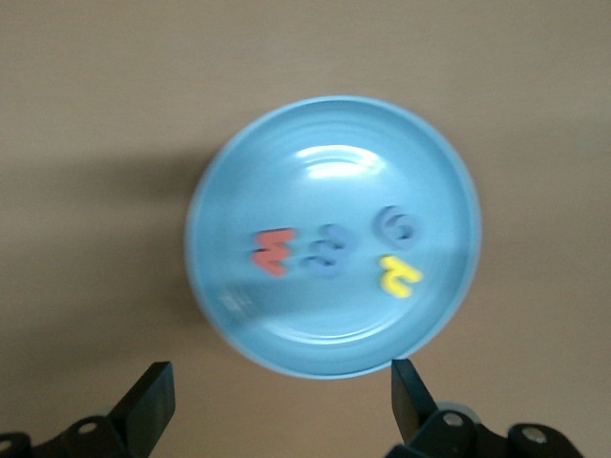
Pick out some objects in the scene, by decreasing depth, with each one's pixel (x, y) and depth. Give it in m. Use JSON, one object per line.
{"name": "yellow letter", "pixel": [396, 270], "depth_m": 0.272}
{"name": "blue number", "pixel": [396, 227], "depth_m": 0.267}
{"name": "blue number", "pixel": [331, 253], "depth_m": 0.264}
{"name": "blue plate", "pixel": [331, 237], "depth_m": 0.261}
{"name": "red letter", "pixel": [273, 251], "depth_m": 0.259}

